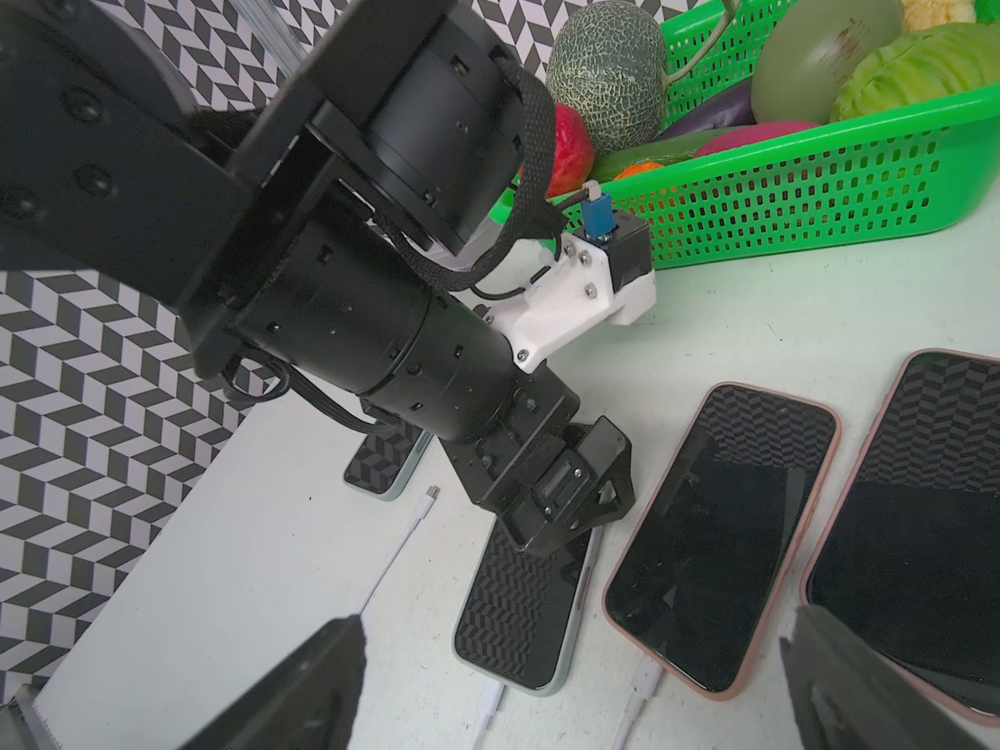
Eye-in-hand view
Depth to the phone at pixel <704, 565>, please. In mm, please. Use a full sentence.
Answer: The phone at pixel <704, 565> appears at a camera distance of 204 millimeters.
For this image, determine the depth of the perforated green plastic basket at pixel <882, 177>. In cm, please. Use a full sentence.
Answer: The perforated green plastic basket at pixel <882, 177> has a depth from the camera of 24.1 centimeters.
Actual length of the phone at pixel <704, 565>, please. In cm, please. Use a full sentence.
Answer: The estimated length of the phone at pixel <704, 565> is 14.3 centimeters.
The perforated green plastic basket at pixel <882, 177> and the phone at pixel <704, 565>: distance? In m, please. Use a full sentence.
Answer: The distance separating the perforated green plastic basket at pixel <882, 177> and the phone at pixel <704, 565> is roughly 0.224 meters.
